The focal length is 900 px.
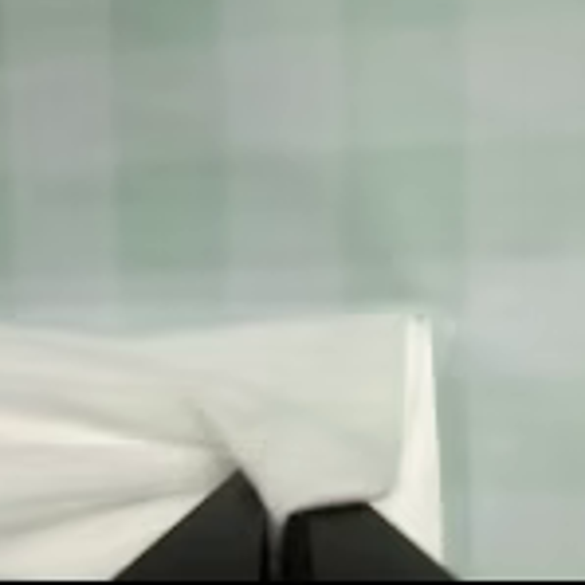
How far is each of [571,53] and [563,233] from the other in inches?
2.20

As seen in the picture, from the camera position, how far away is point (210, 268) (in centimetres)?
30.8

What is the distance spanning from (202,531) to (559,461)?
0.585 ft

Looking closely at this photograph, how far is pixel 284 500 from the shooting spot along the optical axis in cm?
18.4

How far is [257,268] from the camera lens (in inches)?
12.03

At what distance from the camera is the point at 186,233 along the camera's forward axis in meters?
0.31

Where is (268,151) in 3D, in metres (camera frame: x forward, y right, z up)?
(0.303, -0.008, 0.048)

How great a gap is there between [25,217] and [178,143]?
0.205 ft

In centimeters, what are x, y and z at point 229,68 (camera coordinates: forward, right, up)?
(30.2, -2.1, 7.5)

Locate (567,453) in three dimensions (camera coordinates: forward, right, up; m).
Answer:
(0.293, 0.089, -0.052)

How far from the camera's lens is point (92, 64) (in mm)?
312

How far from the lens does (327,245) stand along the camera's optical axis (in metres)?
0.30

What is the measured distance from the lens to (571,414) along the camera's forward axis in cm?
29.2

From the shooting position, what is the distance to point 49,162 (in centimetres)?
31.7

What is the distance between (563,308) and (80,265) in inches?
6.48

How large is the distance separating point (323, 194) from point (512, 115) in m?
0.07

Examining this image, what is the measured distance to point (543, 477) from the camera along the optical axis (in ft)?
0.97
